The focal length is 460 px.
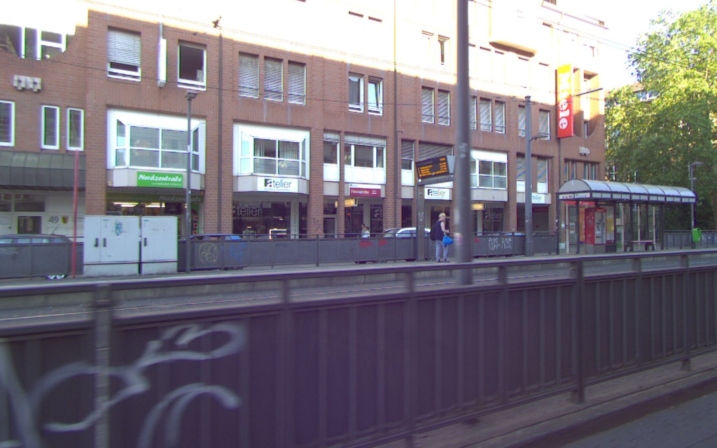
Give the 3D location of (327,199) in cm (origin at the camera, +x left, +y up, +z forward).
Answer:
(194, 150, 2821)

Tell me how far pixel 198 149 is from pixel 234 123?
6.98 feet

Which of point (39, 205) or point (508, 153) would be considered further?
point (508, 153)

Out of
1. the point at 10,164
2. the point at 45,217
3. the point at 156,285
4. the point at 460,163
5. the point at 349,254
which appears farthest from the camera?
the point at 45,217

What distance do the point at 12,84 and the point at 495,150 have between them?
1035 inches

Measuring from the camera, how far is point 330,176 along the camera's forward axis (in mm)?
24544

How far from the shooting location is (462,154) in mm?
2792

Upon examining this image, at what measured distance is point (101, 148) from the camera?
1896 cm

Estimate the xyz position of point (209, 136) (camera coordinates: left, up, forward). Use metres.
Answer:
(6.92, 3.90, 21.12)

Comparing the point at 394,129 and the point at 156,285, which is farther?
the point at 394,129

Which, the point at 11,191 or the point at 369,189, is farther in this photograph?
the point at 369,189

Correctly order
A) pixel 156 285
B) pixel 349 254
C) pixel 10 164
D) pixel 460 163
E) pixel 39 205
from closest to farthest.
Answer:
pixel 460 163
pixel 156 285
pixel 349 254
pixel 10 164
pixel 39 205

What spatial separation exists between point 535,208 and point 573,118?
8854mm

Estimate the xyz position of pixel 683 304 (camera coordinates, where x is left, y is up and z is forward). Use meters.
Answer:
(-2.72, -0.65, 3.79)

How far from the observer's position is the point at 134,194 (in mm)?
22033

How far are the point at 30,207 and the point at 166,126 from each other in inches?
405

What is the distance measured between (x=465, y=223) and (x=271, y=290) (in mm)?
8130

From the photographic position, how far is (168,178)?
19.6 m

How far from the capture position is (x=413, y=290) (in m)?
10.2

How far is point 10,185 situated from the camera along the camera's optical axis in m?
18.4

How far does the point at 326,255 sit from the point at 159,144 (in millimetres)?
10307

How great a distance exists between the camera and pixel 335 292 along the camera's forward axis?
978cm

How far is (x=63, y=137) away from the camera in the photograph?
19212 millimetres
